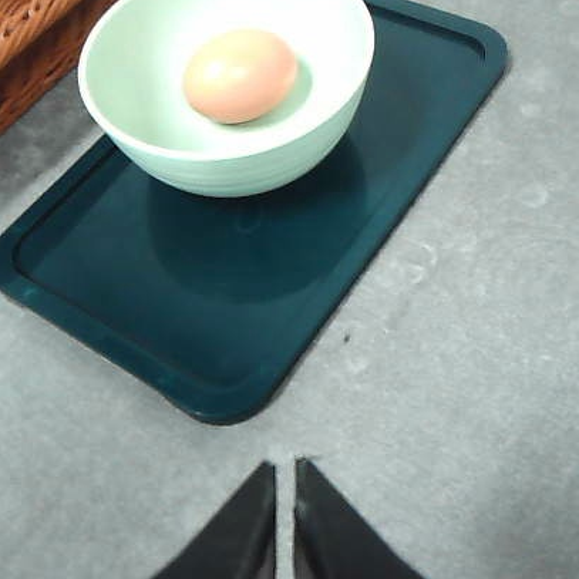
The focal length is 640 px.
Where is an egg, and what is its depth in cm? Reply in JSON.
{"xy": [239, 76], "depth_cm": 30.4}
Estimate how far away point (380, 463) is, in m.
0.258
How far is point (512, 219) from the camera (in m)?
0.307
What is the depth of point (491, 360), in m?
0.274
